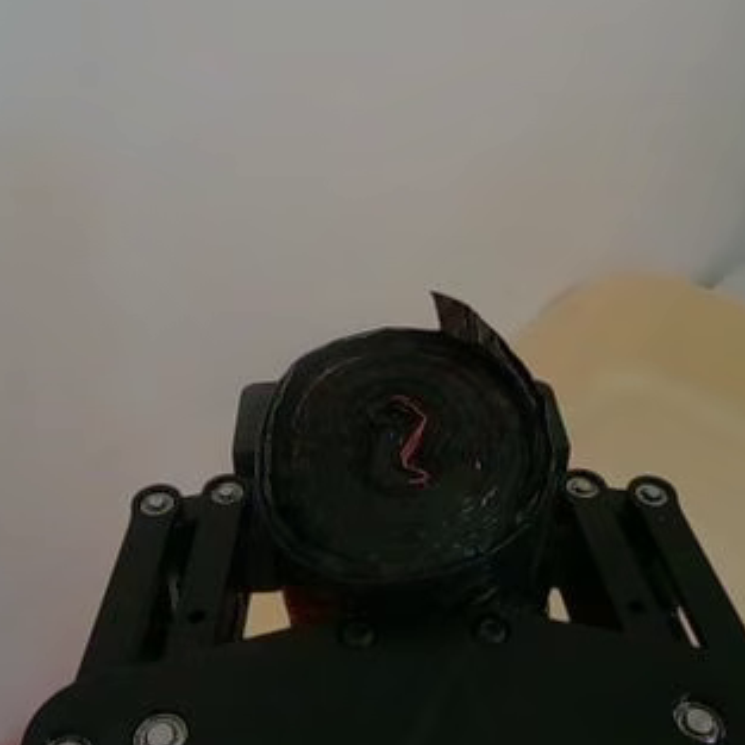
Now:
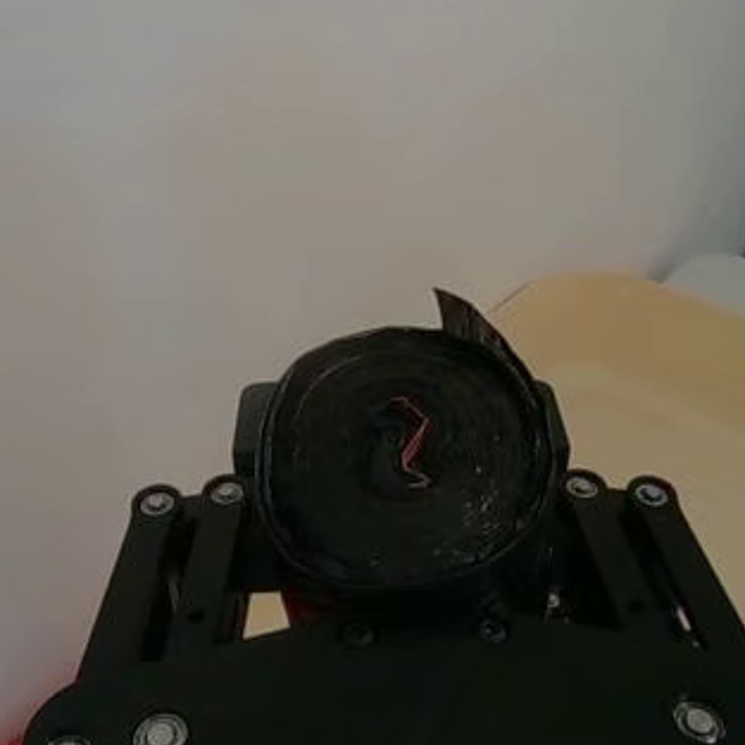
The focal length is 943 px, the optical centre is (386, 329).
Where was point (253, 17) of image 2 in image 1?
[319, 20]
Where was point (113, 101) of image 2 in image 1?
[183, 99]
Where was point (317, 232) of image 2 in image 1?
[373, 232]
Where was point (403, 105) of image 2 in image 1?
[460, 109]
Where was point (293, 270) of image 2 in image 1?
[349, 269]
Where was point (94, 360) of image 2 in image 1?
[156, 352]
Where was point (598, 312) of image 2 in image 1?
[646, 319]
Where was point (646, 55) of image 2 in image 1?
[699, 63]
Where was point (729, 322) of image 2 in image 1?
out of view
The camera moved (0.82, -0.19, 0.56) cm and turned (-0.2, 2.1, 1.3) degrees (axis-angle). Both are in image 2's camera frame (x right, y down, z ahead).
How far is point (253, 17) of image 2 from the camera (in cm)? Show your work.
In image 1: (319, 20)
Lens distortion: small
With the camera's turn undone = (319, 20) rotated by (0.2, -2.1, -1.3) degrees = (277, 17)
Disparity in x = 277 − 253 = 24 px
Pixels from centre = 277 − 386 = -109 px
Depth = (focal length × move right − pixels from centre × move ahead) / disparity = (943 × 0.82 − (-109) × 0.56) / 24 = (773.26 − (-61.04)) / 24 = 834.3 / 24 = 34.8 cm
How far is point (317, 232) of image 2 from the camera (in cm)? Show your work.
In image 1: (373, 232)
Lens distortion: small
With the camera's turn undone = (373, 232) rotated by (0.2, -2.1, -1.3) degrees = (336, 229)
Disparity in x = 336 − 317 = 19 px
Pixels from centre = 336 − 386 = -50 px
Depth = (focal length × move right − pixels from centre × move ahead) / disparity = (943 × 0.82 − (-50) × 0.56) / 19 = (773.26 − (-28)) / 19 = 801.26 / 19 = 42.2 cm
